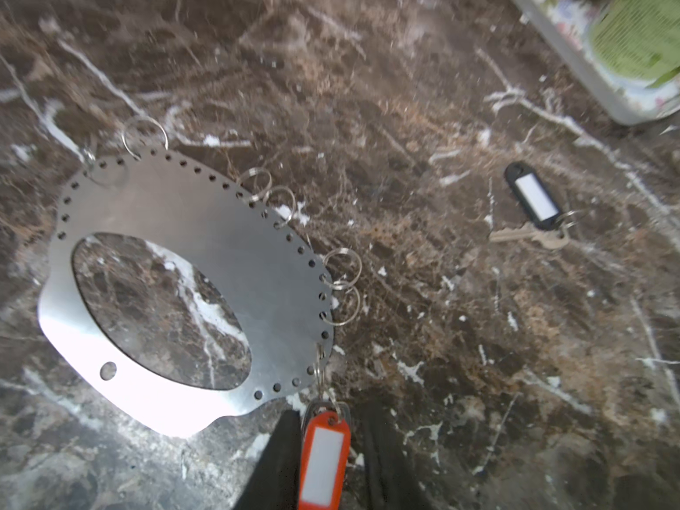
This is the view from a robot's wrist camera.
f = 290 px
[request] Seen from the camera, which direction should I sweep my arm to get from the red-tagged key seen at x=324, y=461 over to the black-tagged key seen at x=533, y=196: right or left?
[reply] right
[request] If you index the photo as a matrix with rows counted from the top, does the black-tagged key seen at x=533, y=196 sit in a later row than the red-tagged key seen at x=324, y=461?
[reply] no
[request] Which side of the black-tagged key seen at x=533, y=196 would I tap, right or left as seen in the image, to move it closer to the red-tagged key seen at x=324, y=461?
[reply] right
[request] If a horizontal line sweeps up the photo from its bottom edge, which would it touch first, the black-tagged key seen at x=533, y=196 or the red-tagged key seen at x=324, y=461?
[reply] the red-tagged key
